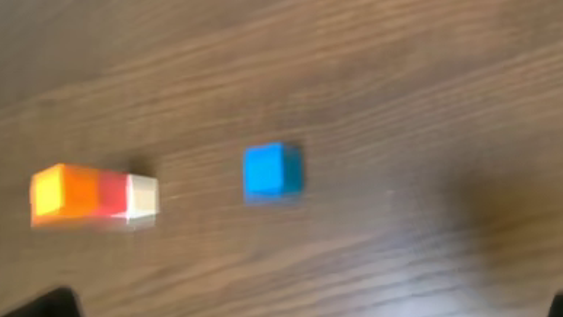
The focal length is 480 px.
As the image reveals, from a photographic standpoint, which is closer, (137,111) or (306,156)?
(306,156)

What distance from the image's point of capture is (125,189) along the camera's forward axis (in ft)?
1.089

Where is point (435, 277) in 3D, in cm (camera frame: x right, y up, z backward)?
(8.2, -6.3, -24.8)

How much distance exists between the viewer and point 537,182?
0.231 m

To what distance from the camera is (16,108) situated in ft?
1.491

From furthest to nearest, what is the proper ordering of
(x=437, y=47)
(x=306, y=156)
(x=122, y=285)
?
(x=122, y=285), (x=306, y=156), (x=437, y=47)

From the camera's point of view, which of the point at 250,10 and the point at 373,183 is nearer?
the point at 373,183

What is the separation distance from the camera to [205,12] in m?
0.361

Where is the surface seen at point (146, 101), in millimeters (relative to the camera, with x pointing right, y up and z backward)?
(-103, 44, -373)

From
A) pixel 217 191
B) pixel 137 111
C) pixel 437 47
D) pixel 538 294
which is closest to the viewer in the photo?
pixel 538 294

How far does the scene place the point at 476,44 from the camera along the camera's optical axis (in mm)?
258

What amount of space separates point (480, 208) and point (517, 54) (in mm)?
85

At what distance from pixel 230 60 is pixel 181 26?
59 mm

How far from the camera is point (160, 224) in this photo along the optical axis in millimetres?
345

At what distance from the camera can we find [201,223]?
32.7 centimetres

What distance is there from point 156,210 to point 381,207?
0.550 feet

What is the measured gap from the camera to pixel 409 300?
0.828ft

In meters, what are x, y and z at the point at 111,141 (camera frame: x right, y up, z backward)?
(-0.133, 0.013, -0.384)

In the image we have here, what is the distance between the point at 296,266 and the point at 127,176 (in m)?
0.134

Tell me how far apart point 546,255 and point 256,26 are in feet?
0.757

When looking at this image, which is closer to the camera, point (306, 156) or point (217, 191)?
point (306, 156)

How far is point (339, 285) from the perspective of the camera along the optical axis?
0.273 meters

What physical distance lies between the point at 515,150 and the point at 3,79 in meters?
0.456
